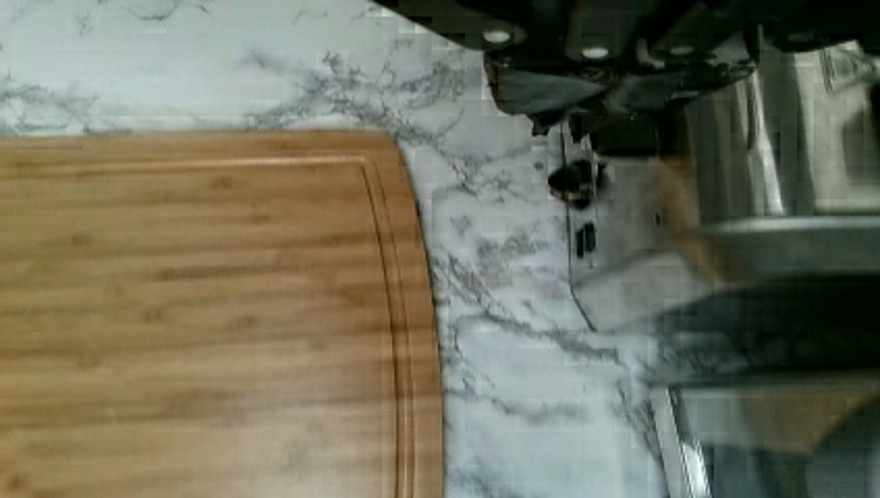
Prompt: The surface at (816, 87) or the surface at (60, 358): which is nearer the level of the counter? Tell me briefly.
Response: The one that's lower is the surface at (60, 358).

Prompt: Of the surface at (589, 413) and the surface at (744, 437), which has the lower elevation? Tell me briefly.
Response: Of the surface at (589, 413) and the surface at (744, 437), the surface at (589, 413) is lower.

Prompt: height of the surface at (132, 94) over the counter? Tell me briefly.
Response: Measured up from the counter, the surface at (132, 94) is at 0.0 cm.

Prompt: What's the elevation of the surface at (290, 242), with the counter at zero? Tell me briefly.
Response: Measured up from the counter, the surface at (290, 242) is at 1.9 cm.

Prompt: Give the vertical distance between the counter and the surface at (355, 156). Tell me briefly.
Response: Measured up from the counter, the surface at (355, 156) is at 1.9 cm.

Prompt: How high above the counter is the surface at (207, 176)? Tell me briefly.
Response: The surface at (207, 176) is 1.9 cm above the counter.

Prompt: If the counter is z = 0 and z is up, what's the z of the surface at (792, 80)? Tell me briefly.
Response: The surface at (792, 80) is 18.1 cm above the counter.

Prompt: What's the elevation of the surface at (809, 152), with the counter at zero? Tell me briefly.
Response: Measured up from the counter, the surface at (809, 152) is at 17.9 cm.

